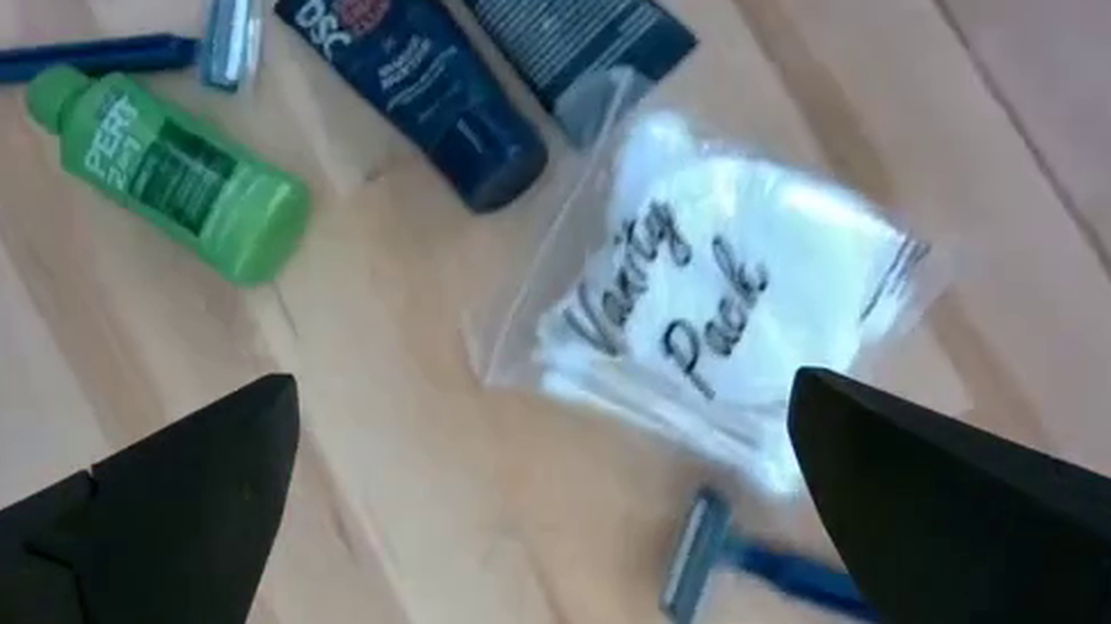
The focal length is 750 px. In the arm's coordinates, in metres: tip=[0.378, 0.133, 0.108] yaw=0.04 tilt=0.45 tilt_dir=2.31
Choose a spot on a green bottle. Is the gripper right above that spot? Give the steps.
Green bottle: pixel (145, 152)
Spot straight below the gripper: (633, 350)
Offset right in the image ≈ -0.145 m
Offset up in the image ≈ 0.057 m
Image right, in the arm's axes = (cos(yaw), sin(yaw)) = (cos(0.04), sin(0.04)) = (0.999, 0.040)
Image up, in the arm's axes = (-sin(yaw), cos(yaw)) = (-0.040, 0.999)
Move = offset right * image right + offset up * image up = -0.145 * (0.999, 0.040) + 0.057 * (-0.040, 0.999) = (-0.147, 0.051) m
Target = tip + move = (0.378, 0.133) + (-0.147, 0.051) = (0.231, 0.184) m
Distance to move = sqrt((-0.147)^2 + 0.051^2) = 0.156 m
Lined up (within 0.02 m)? 0.156 >= 0.02, so no
